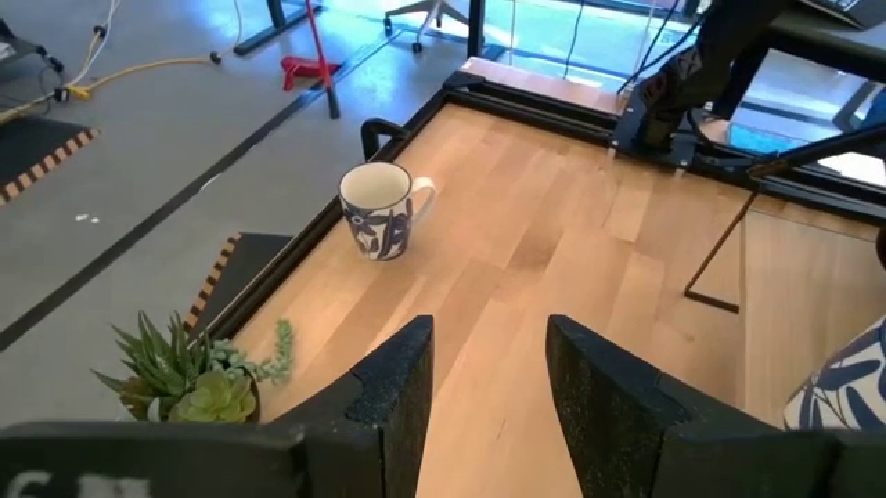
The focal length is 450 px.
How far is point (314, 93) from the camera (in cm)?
247.3
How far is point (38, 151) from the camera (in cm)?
205.4
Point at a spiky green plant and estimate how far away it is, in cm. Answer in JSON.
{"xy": [219, 401], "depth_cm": 39.3}
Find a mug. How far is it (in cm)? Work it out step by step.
Pixel: (377, 187)
Edges: (361, 252), (397, 167)
Span in the image = sqrt((397 - 361)**2 + (252 - 167)**2) = 92 px
True span ~ 11.6 cm
Depth = focal length * true span / span in the image = 450 * 11.6 / 92 = 56.7 cm
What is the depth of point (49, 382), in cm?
138.3
